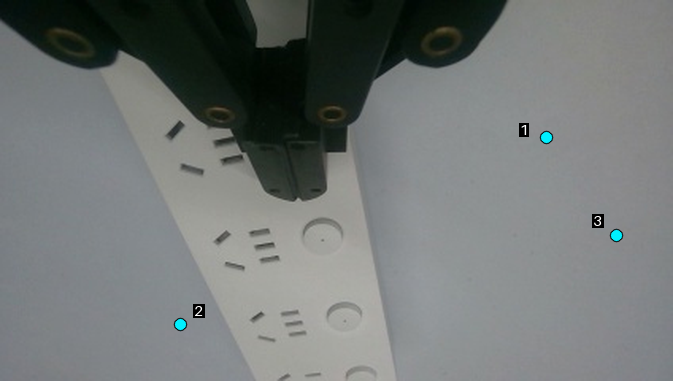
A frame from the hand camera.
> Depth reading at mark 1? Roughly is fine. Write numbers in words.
One hundred thirty-nine millimetres.
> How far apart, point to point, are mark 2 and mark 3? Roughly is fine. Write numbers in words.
Two hundred twenty-nine millimetres.
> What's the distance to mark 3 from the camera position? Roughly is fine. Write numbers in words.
One hundred sixty-one millimetres.
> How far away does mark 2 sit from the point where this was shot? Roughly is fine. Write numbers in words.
One hundred ninety-three millimetres.
